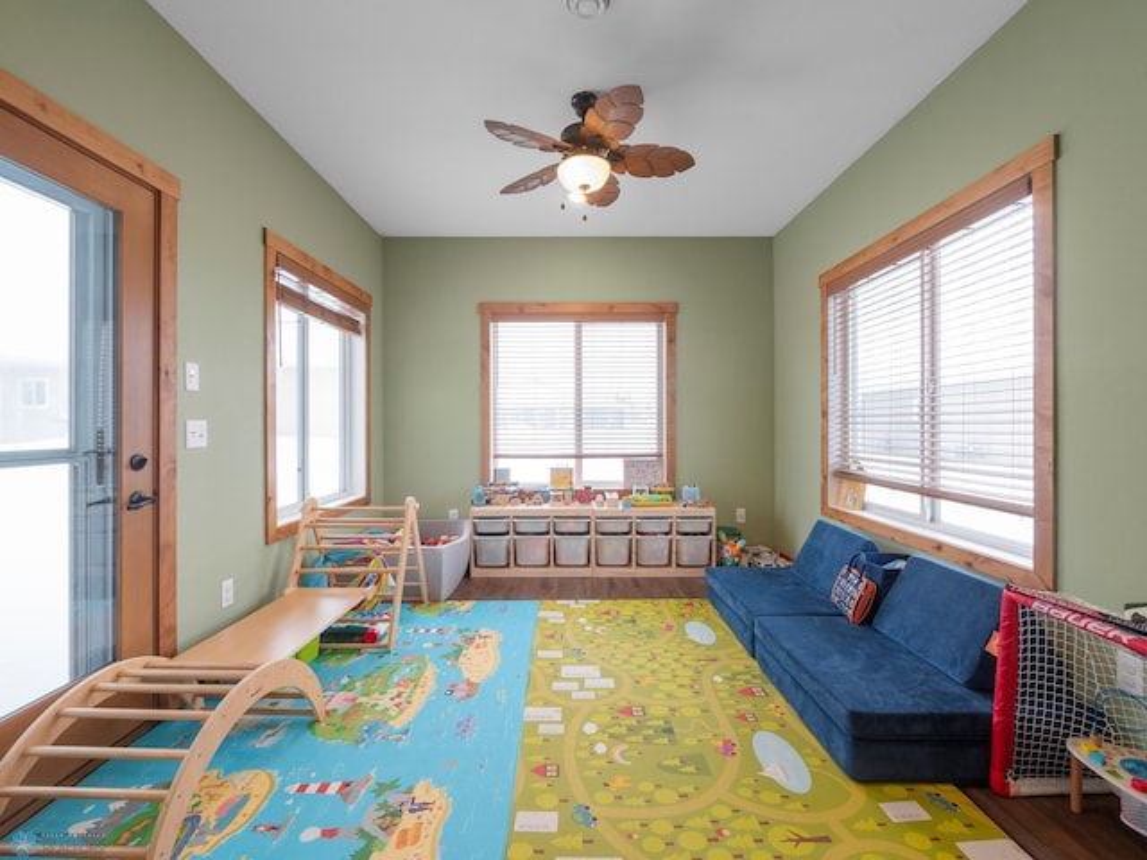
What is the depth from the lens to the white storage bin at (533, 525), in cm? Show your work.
Edge pixels: (513, 526), (549, 526)
Real span across the view: about 30.4 cm
Span in the image = 549 - 513 = 36 px
Focal length: about 490 px
Depth = focal length * real span / span in the image = 490 * 30.4 / 36 = 413.8 cm
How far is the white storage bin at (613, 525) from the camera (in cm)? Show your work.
Edge pixels: (595, 525), (631, 526)
Real span across the view: about 30.3 cm
Span in the image = sqrt((631 - 595)^2 + (526 - 525)^2) = 36 px
Depth = focal length * real span / span in the image = 490 * 30.3 / 36 = 412.4 cm
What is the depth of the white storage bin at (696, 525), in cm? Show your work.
Edge pixels: (676, 525), (712, 525)
Real span across the view: about 30.4 cm
Span in the image = 712 - 676 = 36 px
Depth = focal length * real span / span in the image = 490 * 30.4 / 36 = 413.8 cm
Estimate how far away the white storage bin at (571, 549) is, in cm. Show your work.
Edge pixels: (554, 551), (589, 551)
Real span across the view: about 29.5 cm
Span in the image = 589 - 554 = 35 px
Depth = focal length * real span / span in the image = 490 * 29.5 / 35 = 413.0 cm
